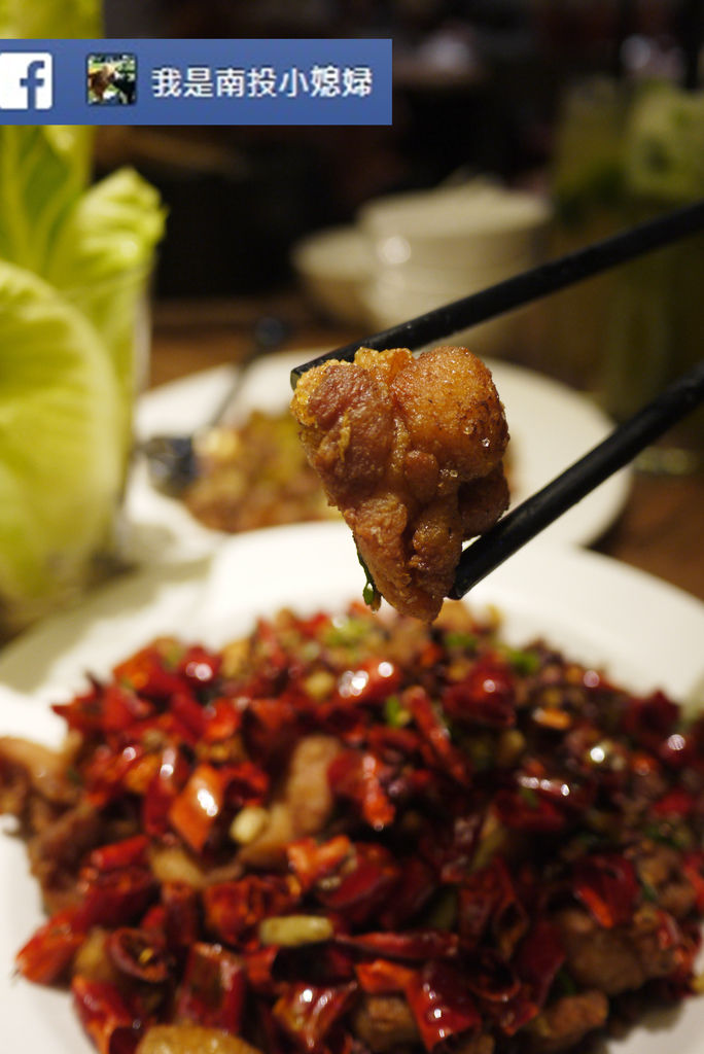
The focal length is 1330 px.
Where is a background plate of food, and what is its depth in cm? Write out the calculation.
Position in the image: (288, 484)
Edge pixels: (136, 463), (625, 471)
Apparent size = sqrt((625 - 136)^2 + (471 - 463)^2) = 489 px
Real size ≈ 23.9 cm
Depth = focal length * real size / apparent size = 1330 * 23.9 / 489 = 65.0 cm
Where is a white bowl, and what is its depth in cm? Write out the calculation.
Position in the image: (457, 227)
Edge pixels: (360, 227), (546, 225)
Apparent size = sqrt((546 - 360)^2 + (227 - 225)^2) = 186 px
Real size ≈ 10.3 cm
Depth = focal length * real size / apparent size = 1330 * 10.3 / 186 = 73.7 cm
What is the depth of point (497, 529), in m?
0.366
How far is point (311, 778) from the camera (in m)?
0.445
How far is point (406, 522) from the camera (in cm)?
35.9
